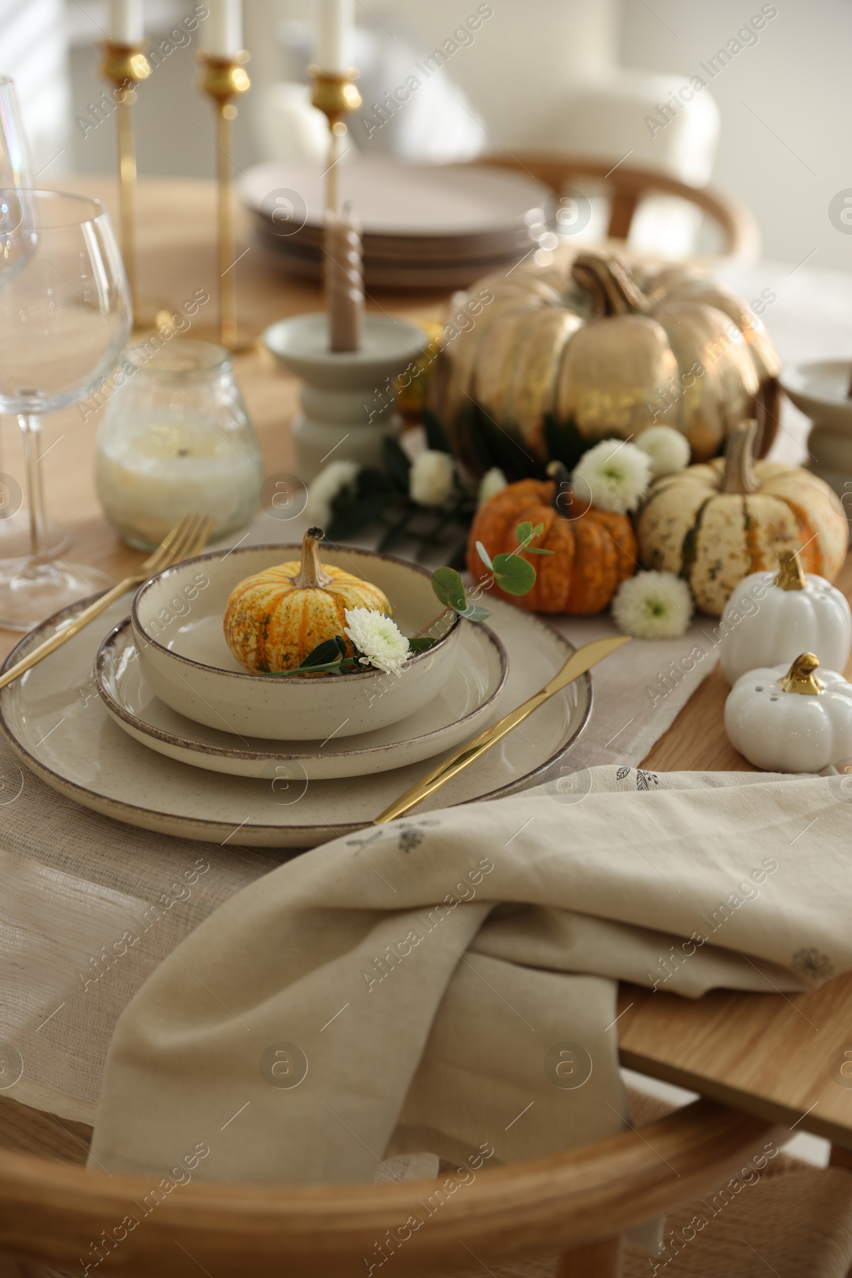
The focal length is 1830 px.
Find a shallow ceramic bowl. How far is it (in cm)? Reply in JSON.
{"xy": [271, 699], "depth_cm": 89.3}
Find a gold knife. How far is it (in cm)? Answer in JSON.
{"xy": [501, 727], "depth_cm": 94.3}
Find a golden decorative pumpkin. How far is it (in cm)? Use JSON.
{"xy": [602, 366], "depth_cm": 120.6}
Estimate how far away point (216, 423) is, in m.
1.18
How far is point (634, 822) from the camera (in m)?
0.87
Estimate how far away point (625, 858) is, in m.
0.84
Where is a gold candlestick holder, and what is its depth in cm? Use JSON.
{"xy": [221, 97], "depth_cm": 151.8}
